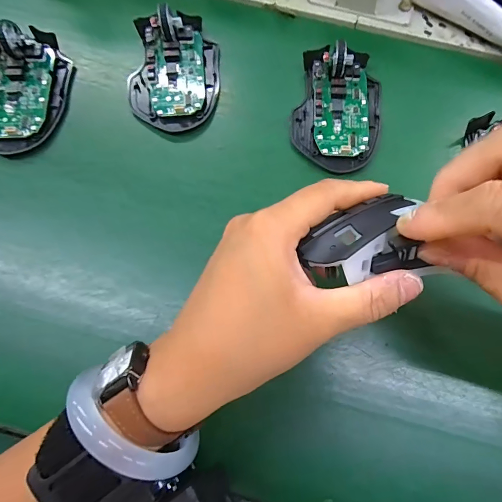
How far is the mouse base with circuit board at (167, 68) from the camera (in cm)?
28.7
